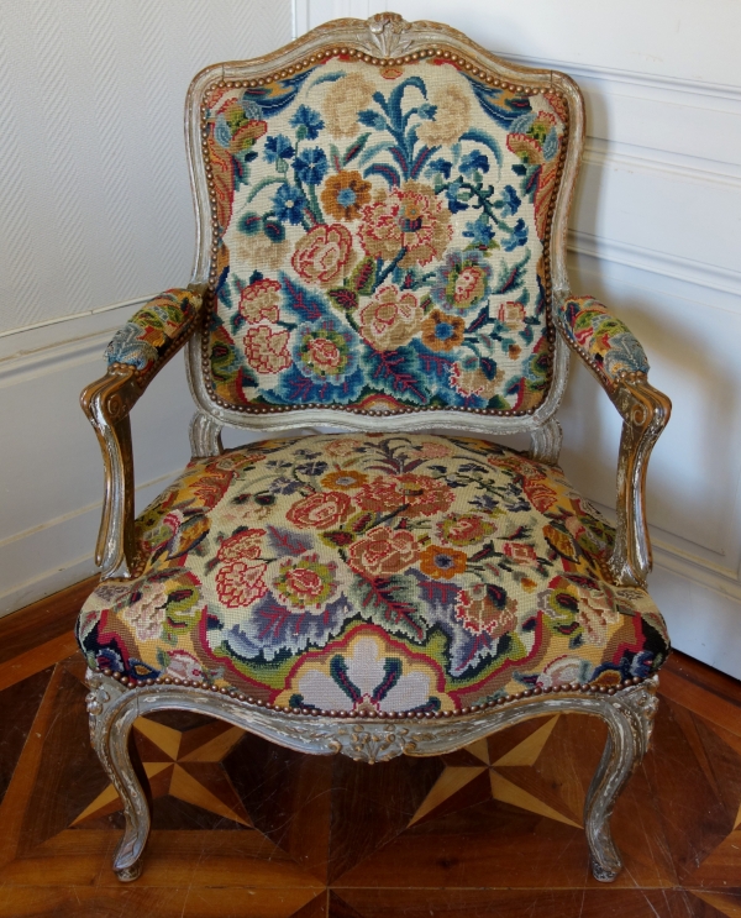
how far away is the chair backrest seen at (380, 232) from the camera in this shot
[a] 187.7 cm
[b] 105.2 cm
a
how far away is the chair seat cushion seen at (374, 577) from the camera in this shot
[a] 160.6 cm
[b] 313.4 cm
a
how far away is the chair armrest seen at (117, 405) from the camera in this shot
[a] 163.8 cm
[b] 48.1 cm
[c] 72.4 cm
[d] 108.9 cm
a
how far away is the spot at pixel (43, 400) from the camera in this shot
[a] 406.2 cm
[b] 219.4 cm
b
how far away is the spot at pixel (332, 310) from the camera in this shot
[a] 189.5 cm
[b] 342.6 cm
a
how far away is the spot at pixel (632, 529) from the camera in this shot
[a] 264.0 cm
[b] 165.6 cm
b
